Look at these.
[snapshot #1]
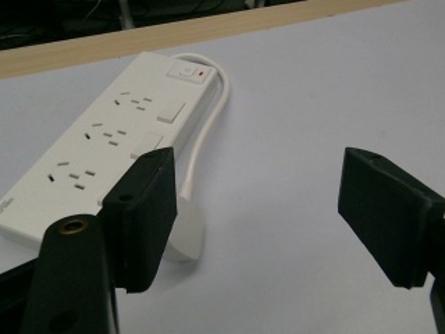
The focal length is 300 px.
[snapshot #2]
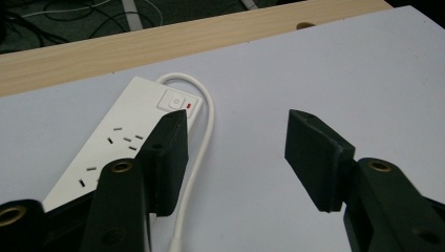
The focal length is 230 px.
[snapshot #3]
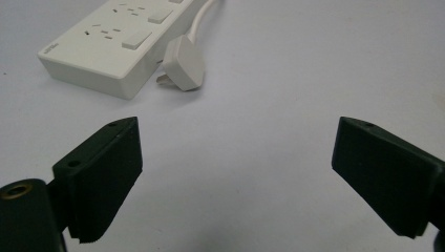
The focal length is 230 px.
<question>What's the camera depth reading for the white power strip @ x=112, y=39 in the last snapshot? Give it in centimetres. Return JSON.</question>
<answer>{"answer_cm": 20.6}</answer>
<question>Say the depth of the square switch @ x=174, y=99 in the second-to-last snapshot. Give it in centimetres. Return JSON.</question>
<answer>{"answer_cm": 24.8}</answer>
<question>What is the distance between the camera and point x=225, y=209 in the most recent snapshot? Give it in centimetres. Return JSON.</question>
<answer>{"answer_cm": 14.2}</answer>
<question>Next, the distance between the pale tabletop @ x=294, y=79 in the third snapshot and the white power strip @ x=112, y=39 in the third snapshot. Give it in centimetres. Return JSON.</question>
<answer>{"answer_cm": 17.0}</answer>
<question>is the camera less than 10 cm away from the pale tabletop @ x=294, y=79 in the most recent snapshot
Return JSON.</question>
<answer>{"answer": false}</answer>
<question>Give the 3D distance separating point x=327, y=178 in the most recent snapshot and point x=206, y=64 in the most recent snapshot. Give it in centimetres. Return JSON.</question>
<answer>{"answer_cm": 14.7}</answer>
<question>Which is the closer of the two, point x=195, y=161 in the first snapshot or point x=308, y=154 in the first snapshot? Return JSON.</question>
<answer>{"answer": "point x=195, y=161 in the first snapshot"}</answer>
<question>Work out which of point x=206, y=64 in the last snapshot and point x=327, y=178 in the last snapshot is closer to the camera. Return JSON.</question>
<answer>{"answer": "point x=327, y=178 in the last snapshot"}</answer>
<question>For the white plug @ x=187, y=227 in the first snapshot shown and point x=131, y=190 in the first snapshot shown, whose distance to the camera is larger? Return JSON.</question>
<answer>{"answer": "white plug @ x=187, y=227 in the first snapshot shown"}</answer>
